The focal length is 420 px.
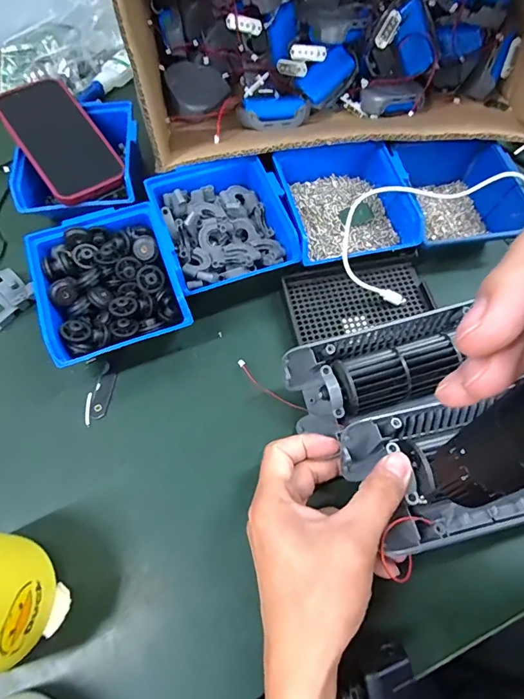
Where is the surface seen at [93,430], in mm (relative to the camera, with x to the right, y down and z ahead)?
(-145, 70, 366)

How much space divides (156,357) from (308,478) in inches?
7.05

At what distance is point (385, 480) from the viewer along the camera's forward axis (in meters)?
0.26

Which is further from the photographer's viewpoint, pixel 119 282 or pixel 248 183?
pixel 248 183

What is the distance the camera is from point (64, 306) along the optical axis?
14.65 inches

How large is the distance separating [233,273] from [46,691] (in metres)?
0.35

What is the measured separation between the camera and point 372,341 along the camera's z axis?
1.177 ft

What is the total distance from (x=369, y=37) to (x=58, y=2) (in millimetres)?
406

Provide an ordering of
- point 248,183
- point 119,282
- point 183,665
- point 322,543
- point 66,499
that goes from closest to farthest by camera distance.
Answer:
point 322,543 < point 183,665 < point 66,499 < point 119,282 < point 248,183

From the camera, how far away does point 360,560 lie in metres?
0.24

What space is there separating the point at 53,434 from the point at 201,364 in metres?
0.14

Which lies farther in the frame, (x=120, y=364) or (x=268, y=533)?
(x=120, y=364)

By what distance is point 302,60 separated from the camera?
0.47 metres

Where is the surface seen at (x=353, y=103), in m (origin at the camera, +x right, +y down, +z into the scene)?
(0.108, -0.288, 0.499)

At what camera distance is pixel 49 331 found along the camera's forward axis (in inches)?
13.42

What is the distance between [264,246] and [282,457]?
0.22 metres

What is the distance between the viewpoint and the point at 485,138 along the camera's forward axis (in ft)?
1.43

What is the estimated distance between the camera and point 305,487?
1.012 feet

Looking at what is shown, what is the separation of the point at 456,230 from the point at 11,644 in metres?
0.51

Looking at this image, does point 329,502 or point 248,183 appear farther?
point 248,183

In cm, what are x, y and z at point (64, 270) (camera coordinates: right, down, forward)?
(-17.4, -6.9, 37.3)

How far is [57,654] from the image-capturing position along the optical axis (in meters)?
0.30

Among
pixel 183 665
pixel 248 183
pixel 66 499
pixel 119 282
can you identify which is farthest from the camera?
pixel 248 183
